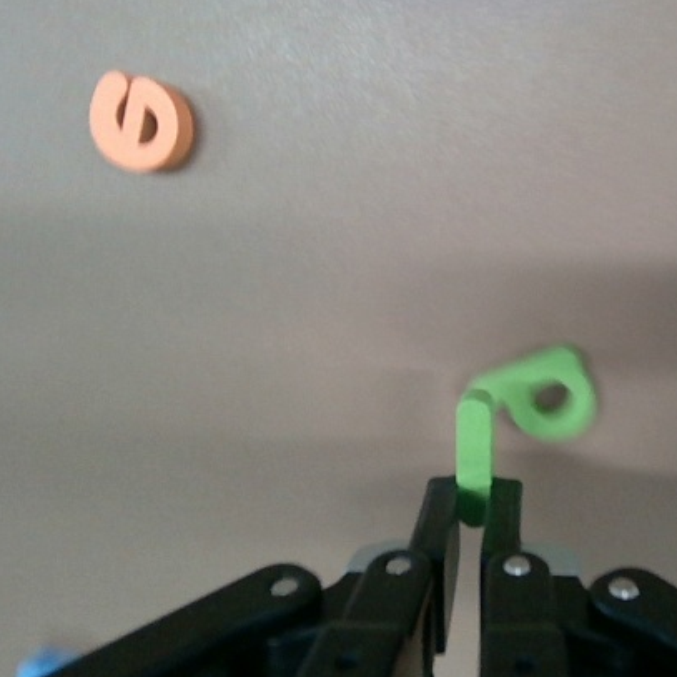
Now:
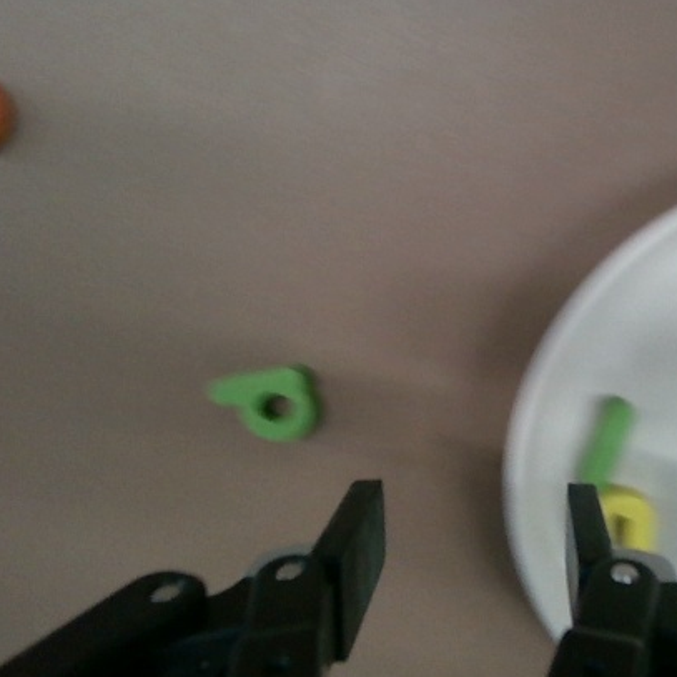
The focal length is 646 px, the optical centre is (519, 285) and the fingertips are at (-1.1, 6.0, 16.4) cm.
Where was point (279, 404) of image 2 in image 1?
[553, 394]
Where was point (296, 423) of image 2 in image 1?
[578, 413]
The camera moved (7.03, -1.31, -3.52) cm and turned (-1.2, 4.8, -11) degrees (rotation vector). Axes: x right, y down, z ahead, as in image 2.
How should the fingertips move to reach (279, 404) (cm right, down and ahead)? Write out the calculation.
In image 1: (553, 394)
Lens distortion: small
With the camera's turn undone = (553, 394) rotated by (1.2, -4.8, 11) degrees = (479, 380)
Disparity in x = 479 - 279 = 200 px
Pixels from centre = 479 - 519 = -40 px
Depth = (focal length * move right - pixels from centre * move ahead) / disparity = (646 * 7.03 - (-40) * (-3.52)) / 200 = (4541.38 - 140.8) / 200 = 4400.58 / 200 = 22.0 cm
Right of the camera = (x - centre x) * depth / focal length = (279 - 519) * 22.0 / 646 = -8.2 cm
Down from the camera = (y - centre y) * depth / focal length = (404 - 285) * 22.0 / 646 = 4.1 cm
Offset = (right, down, depth) - fingertips = (-8.2, 4.1, 22.0) - (-1.1, 6.0, 16.4) = (-7.1, -1.9, 5.6) cm
Between the fingers? no
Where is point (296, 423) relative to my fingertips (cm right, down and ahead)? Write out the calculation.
In image 1: (578, 413)
Lens distortion: small
With the camera's turn undone = (578, 413) rotated by (1.2, -4.8, 11) degrees = (500, 402)
Disparity in x = 500 - 296 = 204 px
Pixels from centre = 500 - 519 = -19 px
Depth = (focal length * move right - pixels from centre * move ahead) / disparity = (646 * 7.03 - (-19) * (-3.52)) / 204 = (4541.38 - 66.88) / 204 = 4474.5 / 204 = 21.9 cm
Right of the camera = (x - centre x) * depth / focal length = (296 - 519) * 21.9 / 646 = -7.6 cm
Down from the camera = (y - centre y) * depth / focal length = (423 - 285) * 21.9 / 646 = 4.7 cm
Offset = (right, down, depth) - fingertips = (-7.6, 4.7, 21.9) - (-1.1, 6.0, 16.4) = (-6.5, -1.3, 5.5) cm
Between the fingers? no
